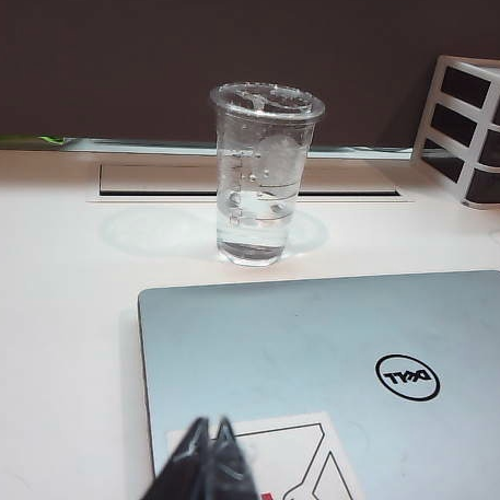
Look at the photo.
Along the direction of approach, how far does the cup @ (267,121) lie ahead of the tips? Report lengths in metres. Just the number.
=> 0.31
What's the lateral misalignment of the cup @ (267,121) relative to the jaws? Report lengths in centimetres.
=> right: 1
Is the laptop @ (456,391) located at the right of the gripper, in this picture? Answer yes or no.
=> Yes
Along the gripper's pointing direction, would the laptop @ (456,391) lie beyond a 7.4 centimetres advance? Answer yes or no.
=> Yes
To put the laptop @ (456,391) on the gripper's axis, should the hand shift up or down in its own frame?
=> down
